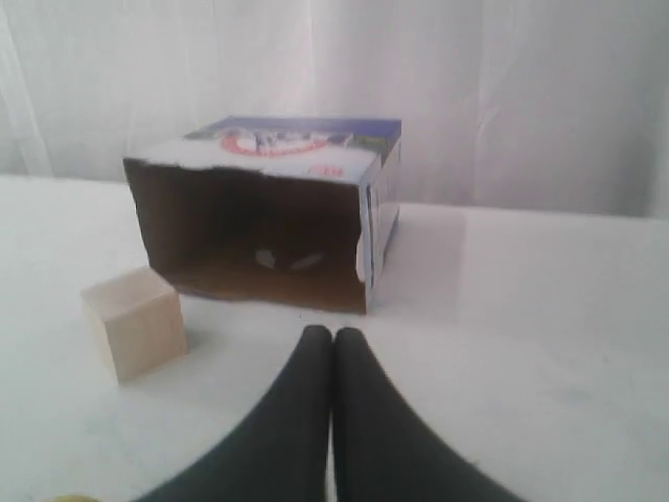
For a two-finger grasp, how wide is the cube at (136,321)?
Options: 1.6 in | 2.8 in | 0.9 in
2.8 in
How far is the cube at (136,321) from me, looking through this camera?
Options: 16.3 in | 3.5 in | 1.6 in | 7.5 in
16.3 in
